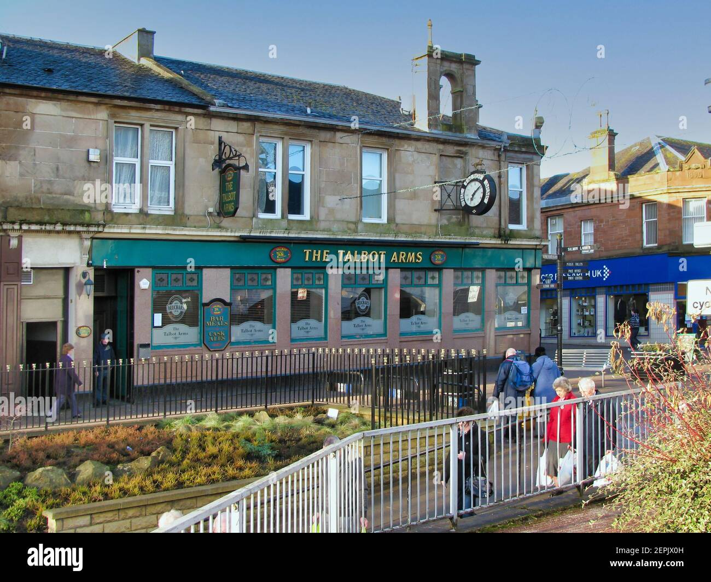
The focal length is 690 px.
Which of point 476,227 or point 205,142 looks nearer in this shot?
point 205,142

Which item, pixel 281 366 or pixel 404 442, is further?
pixel 281 366

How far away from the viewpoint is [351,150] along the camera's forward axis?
19578 mm

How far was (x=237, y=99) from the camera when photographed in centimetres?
1834

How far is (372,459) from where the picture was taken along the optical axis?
6.82 meters

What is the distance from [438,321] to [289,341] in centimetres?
521

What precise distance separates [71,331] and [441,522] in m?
10.6

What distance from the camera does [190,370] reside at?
626 inches

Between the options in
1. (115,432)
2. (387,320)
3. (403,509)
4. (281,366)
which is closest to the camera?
(403,509)

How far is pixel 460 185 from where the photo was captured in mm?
21250

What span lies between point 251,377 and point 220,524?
28.7 ft

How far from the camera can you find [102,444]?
35.2 ft

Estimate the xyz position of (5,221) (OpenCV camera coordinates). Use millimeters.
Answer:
(-7339, -1467, 14539)

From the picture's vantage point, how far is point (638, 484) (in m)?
6.27

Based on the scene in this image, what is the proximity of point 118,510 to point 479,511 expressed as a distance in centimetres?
436

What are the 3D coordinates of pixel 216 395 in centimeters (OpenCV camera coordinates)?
(-257, 194, 1287)

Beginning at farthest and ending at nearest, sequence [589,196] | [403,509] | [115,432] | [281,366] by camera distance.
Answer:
[589,196]
[281,366]
[115,432]
[403,509]

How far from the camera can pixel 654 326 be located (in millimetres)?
31984

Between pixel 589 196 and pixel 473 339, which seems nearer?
pixel 473 339

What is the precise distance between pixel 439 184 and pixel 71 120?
10.4 metres

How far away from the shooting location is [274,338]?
18094mm

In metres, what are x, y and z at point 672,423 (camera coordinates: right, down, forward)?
(2.80, 1.17, 6.14)
